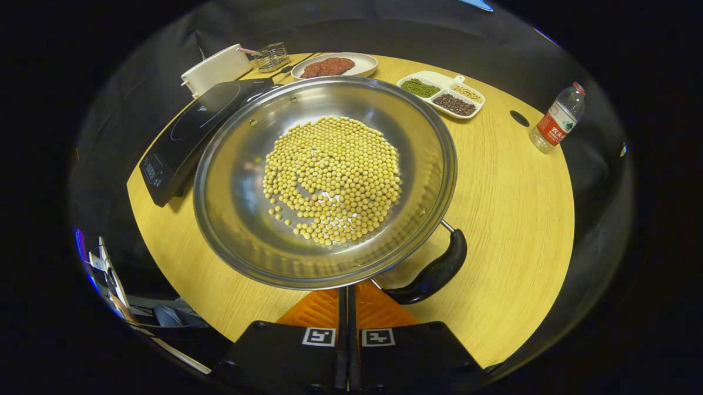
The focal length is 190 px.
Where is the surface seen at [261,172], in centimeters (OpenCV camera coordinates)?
(-10.5, -3.3, 20.2)

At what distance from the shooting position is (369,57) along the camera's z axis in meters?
0.352

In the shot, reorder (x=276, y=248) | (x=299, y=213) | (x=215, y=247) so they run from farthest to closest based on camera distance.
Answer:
1. (x=299, y=213)
2. (x=276, y=248)
3. (x=215, y=247)

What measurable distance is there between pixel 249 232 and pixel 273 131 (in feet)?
0.474

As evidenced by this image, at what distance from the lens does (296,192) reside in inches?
7.50

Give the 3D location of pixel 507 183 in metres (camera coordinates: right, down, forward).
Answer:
(0.222, -0.023, 0.200)

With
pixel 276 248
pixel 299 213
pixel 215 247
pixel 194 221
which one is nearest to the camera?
pixel 215 247

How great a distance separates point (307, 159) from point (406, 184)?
0.367 ft

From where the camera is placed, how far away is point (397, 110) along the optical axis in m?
0.184

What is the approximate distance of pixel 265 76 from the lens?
0.414 m

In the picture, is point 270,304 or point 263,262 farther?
point 270,304

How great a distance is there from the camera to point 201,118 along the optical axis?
0.257 m

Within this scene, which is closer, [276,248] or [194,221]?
[276,248]

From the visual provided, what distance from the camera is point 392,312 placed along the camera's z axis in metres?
0.088

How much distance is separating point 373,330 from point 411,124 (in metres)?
0.197

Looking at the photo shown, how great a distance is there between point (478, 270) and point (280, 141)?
0.293 m

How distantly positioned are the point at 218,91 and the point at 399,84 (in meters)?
0.424

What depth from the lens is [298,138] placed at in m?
0.216

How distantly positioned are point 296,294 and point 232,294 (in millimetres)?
89

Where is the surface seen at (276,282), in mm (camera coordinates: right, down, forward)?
(-48, 62, 104)

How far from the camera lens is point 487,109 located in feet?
0.887

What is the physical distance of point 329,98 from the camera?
207 millimetres
